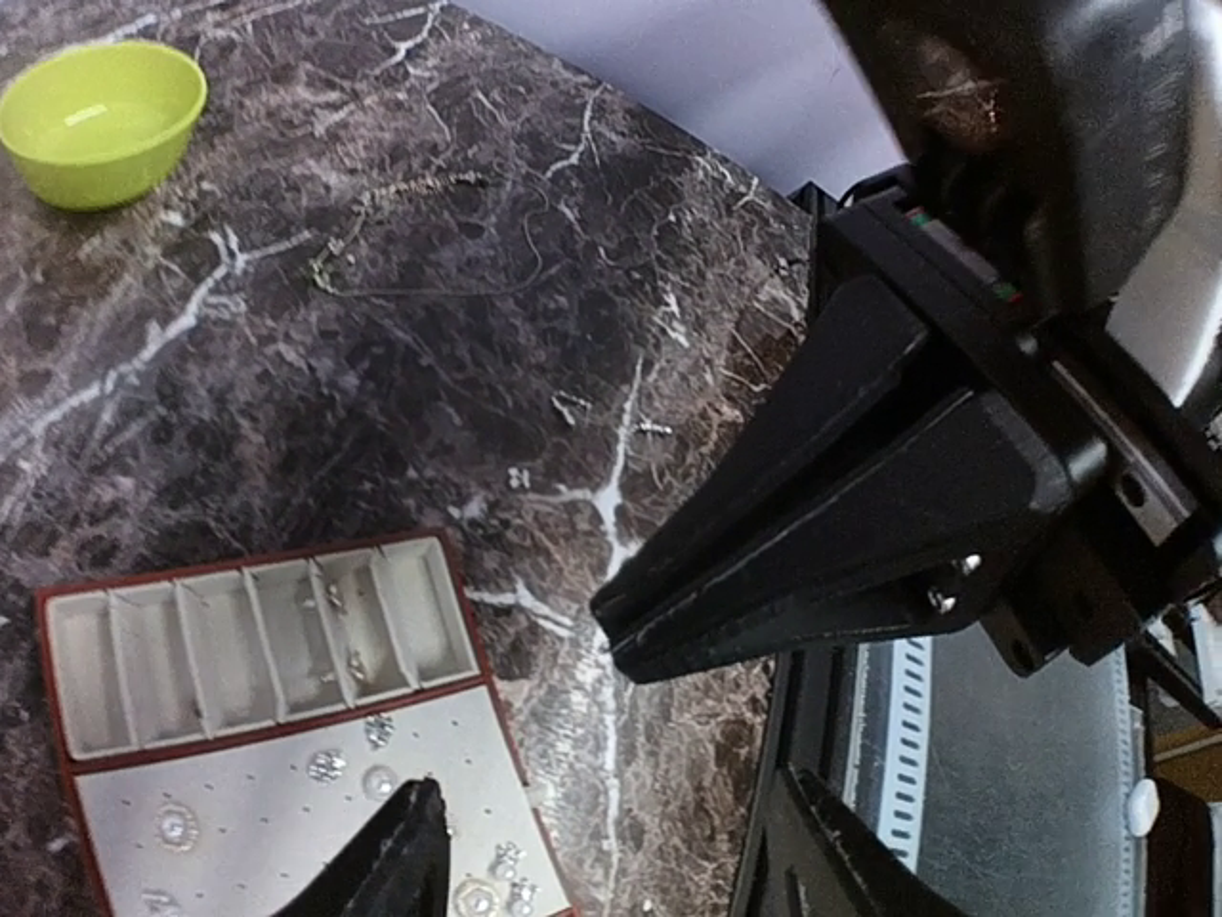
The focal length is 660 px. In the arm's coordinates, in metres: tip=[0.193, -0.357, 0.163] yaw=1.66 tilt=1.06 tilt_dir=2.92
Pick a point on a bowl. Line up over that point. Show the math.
Bowl: at (100, 119)
Spot straight below the gripper: (411, 812)
Error right in the picture ~ -0.239 m
Error up in the picture ~ 0.292 m
Picture right, in the arm's axes = (cos(yaw), sin(yaw)) = (cos(1.66), sin(1.66)) = (-0.089, 0.996)
Picture up, in the arm's axes = (-sin(yaw), cos(yaw)) = (-0.996, -0.089)
Move = error right * picture right + error up * picture up = -0.239 * (-0.089, 0.996) + 0.292 * (-0.996, -0.089) = (-0.270, -0.264) m
Goal = tip + move = (0.193, -0.357) + (-0.270, -0.264) = (-0.077, -0.621) m
Distance to move = sqrt((-0.270)**2 + (-0.264)**2) = 0.378 m
Lined up before moving (within 0.02 m)? 0.378 >= 0.02, so no
